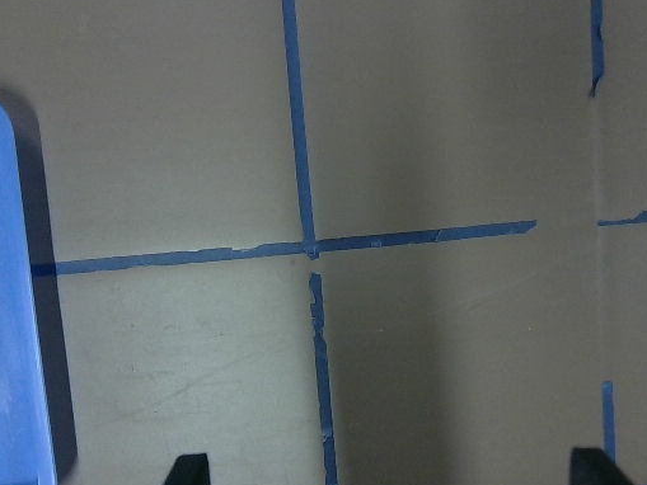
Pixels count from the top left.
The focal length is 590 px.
depth of point (300, 333) ~48 cm
Range to point (322, 285)? ~48 cm
At what distance from the camera does point (32, 89) appear? ~46 cm
